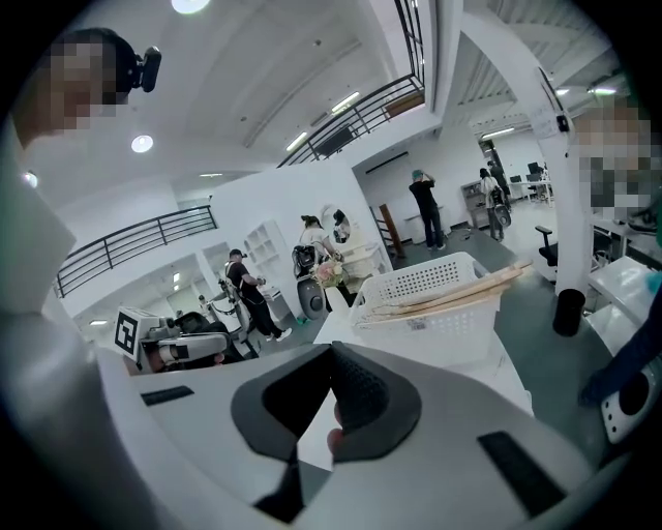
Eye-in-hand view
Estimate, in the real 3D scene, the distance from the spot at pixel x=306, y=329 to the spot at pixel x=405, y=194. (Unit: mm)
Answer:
approx 3827 mm
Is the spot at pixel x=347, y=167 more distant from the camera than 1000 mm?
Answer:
Yep.
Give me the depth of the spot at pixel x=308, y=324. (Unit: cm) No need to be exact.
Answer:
I'd estimate 246 cm.
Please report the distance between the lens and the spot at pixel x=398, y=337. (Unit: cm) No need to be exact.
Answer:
It's 32 cm away.
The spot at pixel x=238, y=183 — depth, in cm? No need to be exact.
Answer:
That's 283 cm.
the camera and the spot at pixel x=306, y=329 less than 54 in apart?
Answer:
Nope.
